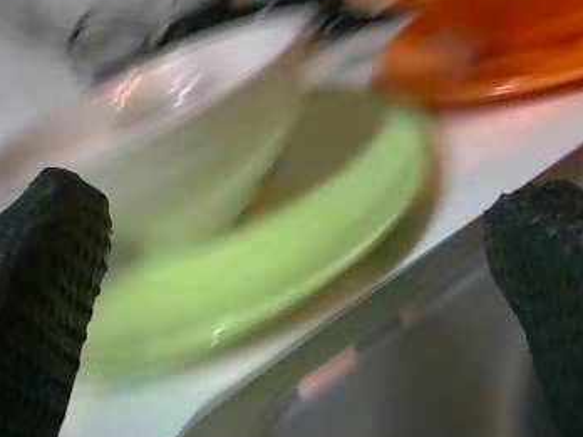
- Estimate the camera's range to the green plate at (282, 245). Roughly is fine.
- About 26 centimeters.
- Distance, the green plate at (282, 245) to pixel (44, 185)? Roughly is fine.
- About 17 centimeters.
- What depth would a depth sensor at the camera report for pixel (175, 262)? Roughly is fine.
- About 28 centimeters.
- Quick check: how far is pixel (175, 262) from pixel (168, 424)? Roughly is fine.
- About 9 centimeters.
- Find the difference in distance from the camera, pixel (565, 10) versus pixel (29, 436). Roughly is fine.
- About 23 centimeters.
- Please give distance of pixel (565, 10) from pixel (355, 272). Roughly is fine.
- About 17 centimeters.
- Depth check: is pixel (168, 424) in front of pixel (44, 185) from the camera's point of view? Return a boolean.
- False
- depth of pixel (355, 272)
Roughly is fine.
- About 23 centimeters.
